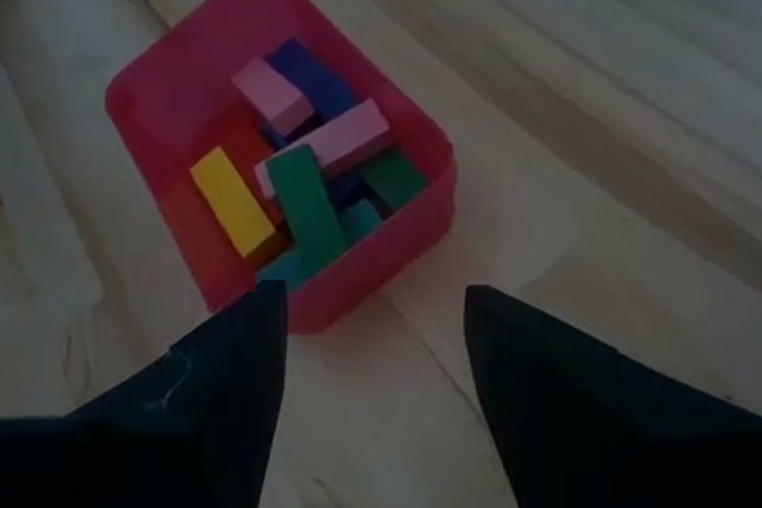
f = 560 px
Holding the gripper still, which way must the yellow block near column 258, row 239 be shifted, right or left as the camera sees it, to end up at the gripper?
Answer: right
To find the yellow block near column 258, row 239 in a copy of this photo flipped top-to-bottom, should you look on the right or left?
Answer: left
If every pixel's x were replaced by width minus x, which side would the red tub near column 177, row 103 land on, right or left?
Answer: right
